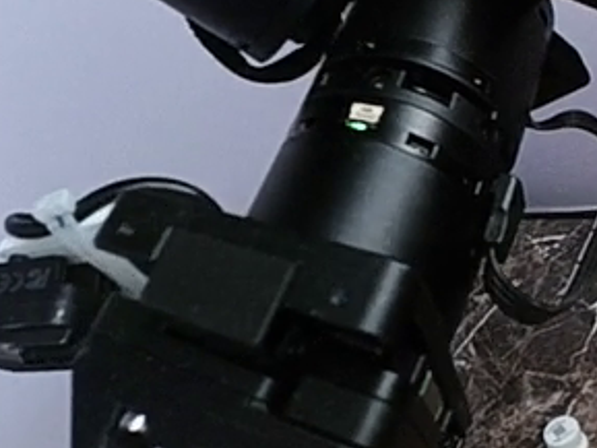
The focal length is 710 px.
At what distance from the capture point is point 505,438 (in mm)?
536

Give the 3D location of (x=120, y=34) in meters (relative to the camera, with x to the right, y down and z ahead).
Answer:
(-0.179, -0.195, 0.691)

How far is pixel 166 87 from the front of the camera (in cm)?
72.6

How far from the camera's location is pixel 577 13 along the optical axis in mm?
654

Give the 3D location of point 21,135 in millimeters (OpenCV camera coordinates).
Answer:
(-256, -83, 622)

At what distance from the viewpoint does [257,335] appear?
4.50 inches

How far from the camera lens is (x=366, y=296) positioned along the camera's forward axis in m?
0.110

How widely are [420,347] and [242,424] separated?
1.33 inches

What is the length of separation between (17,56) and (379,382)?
60.2cm

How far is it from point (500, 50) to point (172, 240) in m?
0.091

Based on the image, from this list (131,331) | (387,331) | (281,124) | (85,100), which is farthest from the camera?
(281,124)

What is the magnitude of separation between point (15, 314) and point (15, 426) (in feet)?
1.647

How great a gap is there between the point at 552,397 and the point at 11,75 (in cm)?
55.7

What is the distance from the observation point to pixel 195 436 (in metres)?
0.122

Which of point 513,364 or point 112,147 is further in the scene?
point 112,147

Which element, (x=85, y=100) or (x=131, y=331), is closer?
(x=131, y=331)

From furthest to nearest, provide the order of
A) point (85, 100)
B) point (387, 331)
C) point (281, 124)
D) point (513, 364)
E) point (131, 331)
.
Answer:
point (281, 124) → point (85, 100) → point (513, 364) → point (131, 331) → point (387, 331)

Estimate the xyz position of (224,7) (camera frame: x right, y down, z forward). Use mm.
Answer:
(-17, -51, 161)

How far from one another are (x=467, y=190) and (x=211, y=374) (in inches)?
2.68

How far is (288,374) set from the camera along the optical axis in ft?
0.401

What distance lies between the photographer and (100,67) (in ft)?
2.220

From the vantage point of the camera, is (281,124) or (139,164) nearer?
(139,164)

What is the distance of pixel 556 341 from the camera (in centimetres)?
59.6
